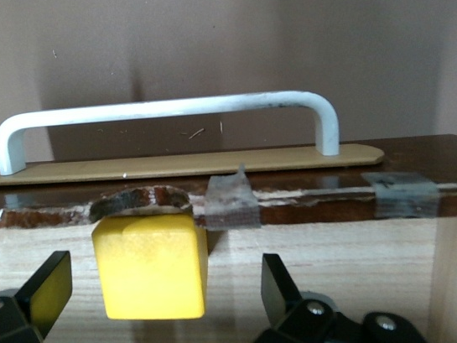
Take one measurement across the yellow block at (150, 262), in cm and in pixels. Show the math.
Physical size ≈ 5.2 cm
Edges: (148, 216), (153, 319)
Apparent size = sqrt((153 - 148)^2 + (319 - 216)^2) = 103 px
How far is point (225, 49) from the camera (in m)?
0.29
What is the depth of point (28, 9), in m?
0.29
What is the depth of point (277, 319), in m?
0.12
